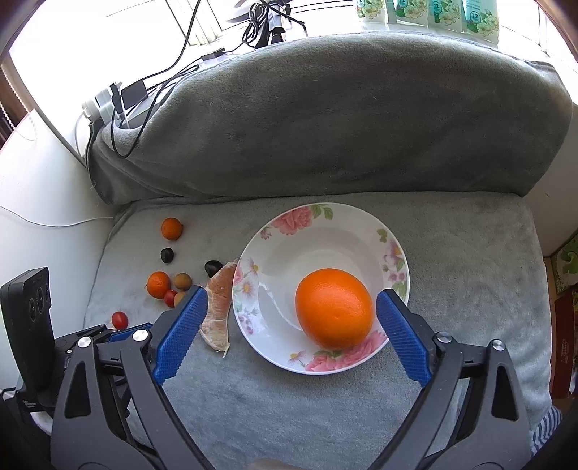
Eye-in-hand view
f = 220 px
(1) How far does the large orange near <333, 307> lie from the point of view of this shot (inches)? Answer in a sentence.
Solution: From where the picture was taken, the large orange near <333, 307> is about 6.4 in away.
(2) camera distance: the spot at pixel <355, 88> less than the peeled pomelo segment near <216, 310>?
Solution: Yes
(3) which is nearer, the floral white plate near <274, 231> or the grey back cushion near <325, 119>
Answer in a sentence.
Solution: Of the floral white plate near <274, 231> and the grey back cushion near <325, 119>, the camera is closer to the grey back cushion.
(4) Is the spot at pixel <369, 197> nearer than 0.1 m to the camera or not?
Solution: No
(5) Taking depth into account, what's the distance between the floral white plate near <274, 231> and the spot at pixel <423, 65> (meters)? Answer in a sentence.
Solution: The estimated distance from the spot at pixel <423, 65> to the floral white plate near <274, 231> is 0.234 m.
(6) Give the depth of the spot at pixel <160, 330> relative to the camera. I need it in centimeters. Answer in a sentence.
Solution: In this image, the depth of the spot at pixel <160, 330> is roughly 7.0 cm.
